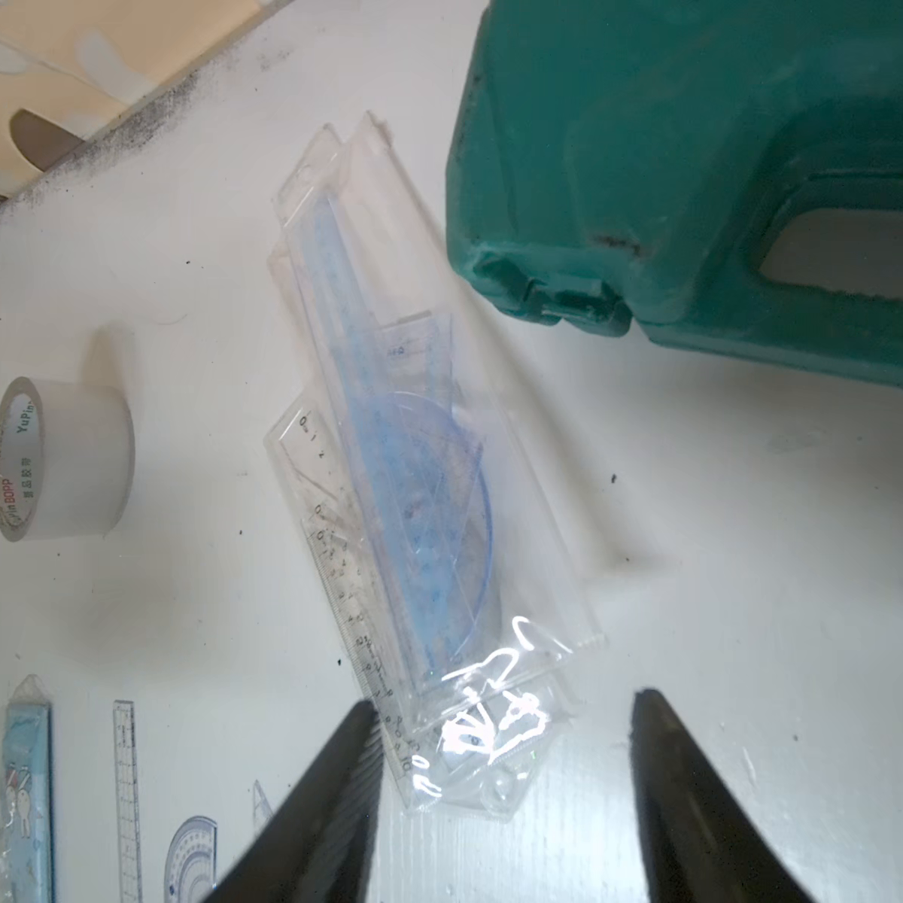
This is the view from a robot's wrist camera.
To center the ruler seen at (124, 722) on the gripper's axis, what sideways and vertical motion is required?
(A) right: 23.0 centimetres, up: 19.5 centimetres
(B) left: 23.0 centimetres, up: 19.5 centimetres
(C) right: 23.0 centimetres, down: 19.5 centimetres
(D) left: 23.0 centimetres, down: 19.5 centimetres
D
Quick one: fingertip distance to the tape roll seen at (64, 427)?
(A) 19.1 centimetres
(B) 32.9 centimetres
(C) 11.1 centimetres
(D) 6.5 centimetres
B
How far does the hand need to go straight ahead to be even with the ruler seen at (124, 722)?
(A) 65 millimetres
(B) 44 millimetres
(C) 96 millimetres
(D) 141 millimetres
D
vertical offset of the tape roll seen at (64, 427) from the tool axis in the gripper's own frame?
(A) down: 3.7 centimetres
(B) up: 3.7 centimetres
A
